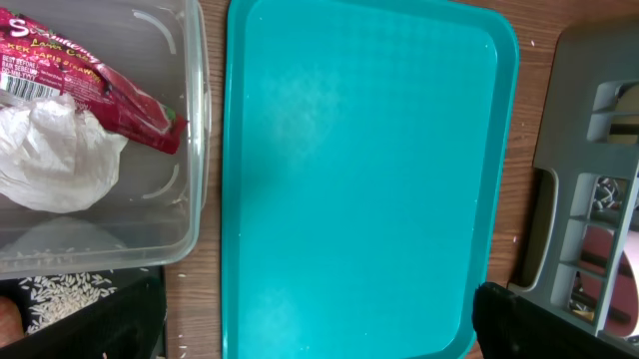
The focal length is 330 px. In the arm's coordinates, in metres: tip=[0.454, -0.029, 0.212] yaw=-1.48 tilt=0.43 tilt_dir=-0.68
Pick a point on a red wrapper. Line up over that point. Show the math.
Red wrapper: pixel (110, 85)
Going straight down, the gripper lands at: (247, 182)
Gap right in the image ≈ -0.098 m
Gap up in the image ≈ 0.078 m
Image right, in the arm's axes = (cos(yaw), sin(yaw)) = (cos(-1.48), sin(-1.48)) = (0.091, -0.996)
Image up, in the arm's axes = (-sin(yaw), cos(yaw)) = (0.996, 0.091)
Move = gap right × image right + gap up × image up = -0.098 × (0.091, -0.996) + 0.078 × (0.996, 0.091) = (0.069, 0.105) m
Target = tip + move = (0.454, -0.029) + (0.069, 0.105) = (0.523, 0.076) m
Length of the move = √(0.069² + 0.105²) = 0.126 m
Already lined up (within 0.02 m)? 0.126 ≥ 0.02, so no
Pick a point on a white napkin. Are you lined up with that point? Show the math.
White napkin: pixel (55, 159)
Going straight down, the gripper lands at: (247, 182)
Gap right in the image ≈ -0.130 m
Gap up in the image ≈ 0.027 m
Image right, in the arm's axes = (cos(yaw), sin(yaw)) = (cos(-1.48), sin(-1.48)) = (0.091, -0.996)
Image up, in the arm's axes = (-sin(yaw), cos(yaw)) = (0.996, 0.091)
Move = gap right × image right + gap up × image up = -0.130 × (0.091, -0.996) + 0.027 × (0.996, 0.091) = (0.015, 0.132) m
Target = tip + move = (0.454, -0.029) + (0.015, 0.132) = (0.469, 0.103) m
Length of the move = √(0.015² + 0.132²) = 0.133 m
Lined up (within 0.02 m)? 0.133 ≥ 0.02, so no
